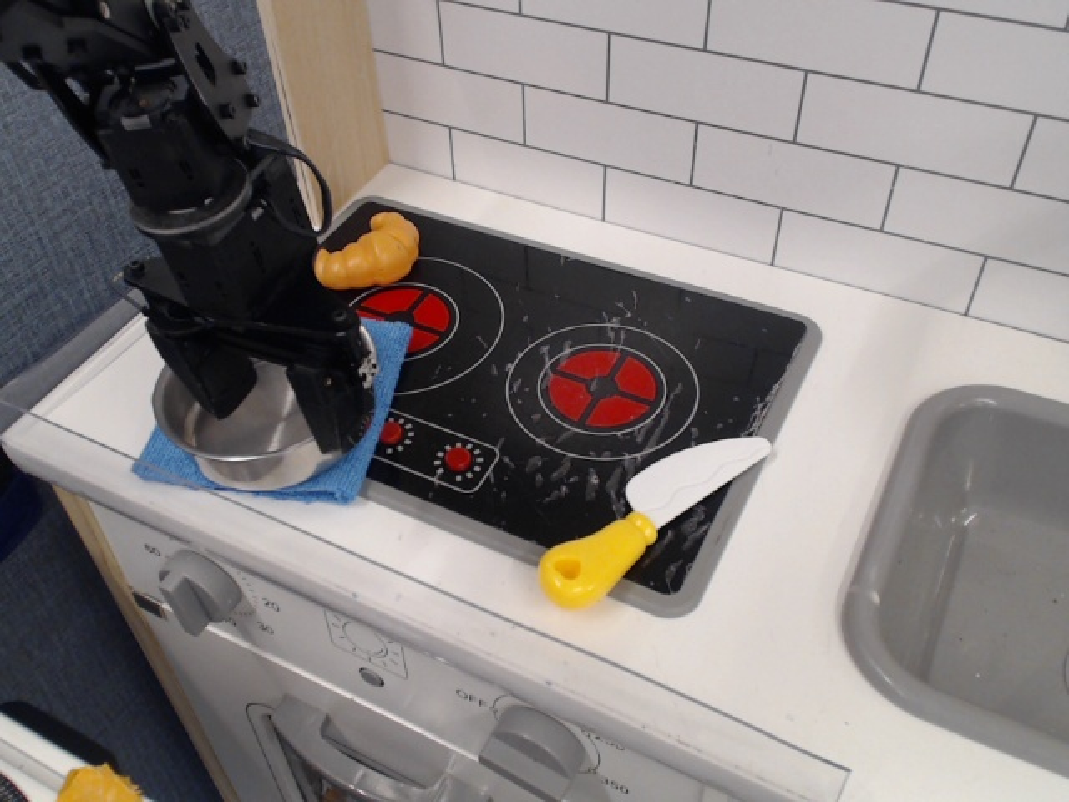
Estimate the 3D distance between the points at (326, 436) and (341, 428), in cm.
0.7
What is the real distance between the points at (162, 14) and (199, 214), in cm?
6.4
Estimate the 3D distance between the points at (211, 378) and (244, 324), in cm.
5.8
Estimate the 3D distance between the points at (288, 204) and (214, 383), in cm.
8.9
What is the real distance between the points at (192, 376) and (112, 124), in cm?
11.8
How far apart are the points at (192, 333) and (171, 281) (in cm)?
2.3
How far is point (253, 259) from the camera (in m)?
0.348
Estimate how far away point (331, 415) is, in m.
0.370
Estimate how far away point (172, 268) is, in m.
0.348
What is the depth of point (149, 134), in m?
0.304
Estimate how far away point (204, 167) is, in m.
0.314
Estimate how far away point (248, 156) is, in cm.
34.4
